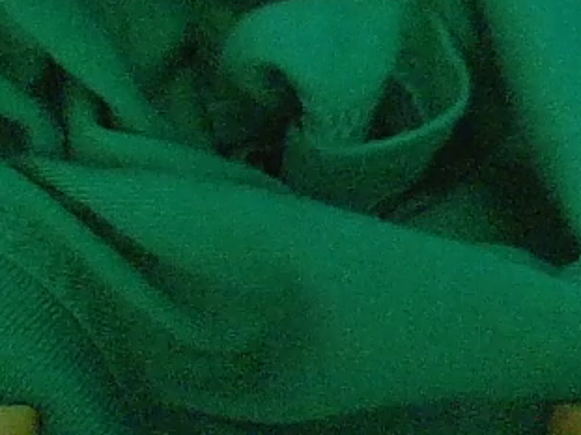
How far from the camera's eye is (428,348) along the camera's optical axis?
0.272 feet

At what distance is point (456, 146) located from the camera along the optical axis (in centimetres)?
10.8

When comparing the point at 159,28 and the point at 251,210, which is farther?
the point at 159,28

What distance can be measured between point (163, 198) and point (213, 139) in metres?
0.030

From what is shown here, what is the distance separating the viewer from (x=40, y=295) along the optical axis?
0.088 meters

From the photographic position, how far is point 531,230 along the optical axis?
0.103 metres

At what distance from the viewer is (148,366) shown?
3.55 inches

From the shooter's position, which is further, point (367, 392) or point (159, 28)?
point (159, 28)

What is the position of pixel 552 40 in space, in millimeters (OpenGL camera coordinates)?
(34, 23, -94)

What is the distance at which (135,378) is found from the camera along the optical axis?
91 mm

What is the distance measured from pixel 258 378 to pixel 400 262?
0.073 ft

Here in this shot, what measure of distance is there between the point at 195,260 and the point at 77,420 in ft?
0.080

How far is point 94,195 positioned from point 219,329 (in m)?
0.022

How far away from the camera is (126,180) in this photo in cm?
8.6

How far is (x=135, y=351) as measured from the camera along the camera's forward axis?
3.53 inches

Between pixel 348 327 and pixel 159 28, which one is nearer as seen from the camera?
pixel 348 327

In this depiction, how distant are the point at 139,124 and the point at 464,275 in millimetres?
43

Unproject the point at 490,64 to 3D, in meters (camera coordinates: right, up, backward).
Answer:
(0.028, 0.021, -0.101)

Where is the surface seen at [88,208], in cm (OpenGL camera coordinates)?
(-2.4, 0.1, -8.7)

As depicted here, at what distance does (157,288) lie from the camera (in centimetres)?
8.8
